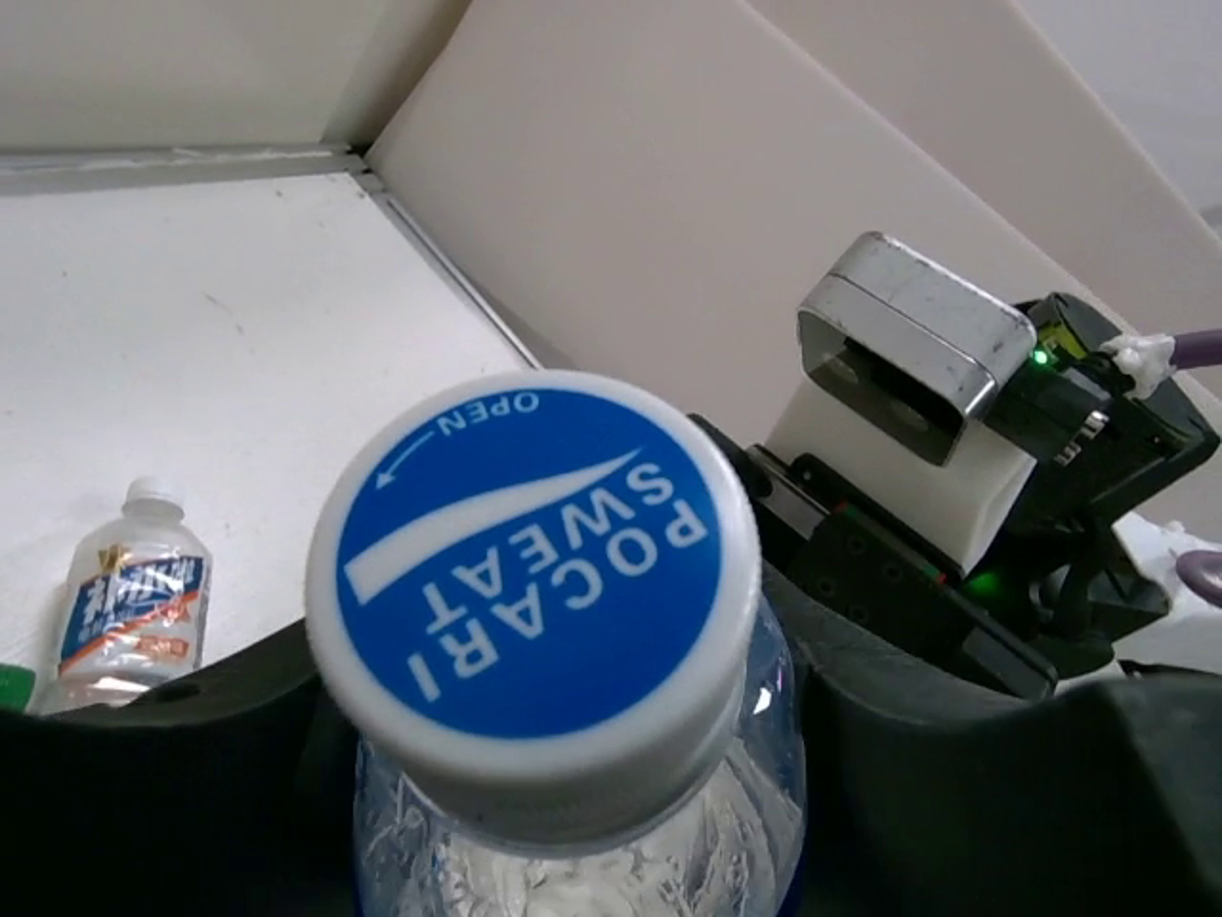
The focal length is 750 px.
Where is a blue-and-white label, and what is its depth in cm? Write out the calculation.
Position in the image: (527, 564)
Endpoints: (337, 563), (720, 563)
Span in the image = 720 - 337 = 383 px
True span ~ 3.5 cm
Distance from the camera = focal length * true span / span in the image = 750 * 3.5 / 383 = 6.9 cm
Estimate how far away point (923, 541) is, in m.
0.20
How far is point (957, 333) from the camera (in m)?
0.15
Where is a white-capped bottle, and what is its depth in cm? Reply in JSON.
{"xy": [142, 572], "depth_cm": 38.5}
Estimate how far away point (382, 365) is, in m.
0.68
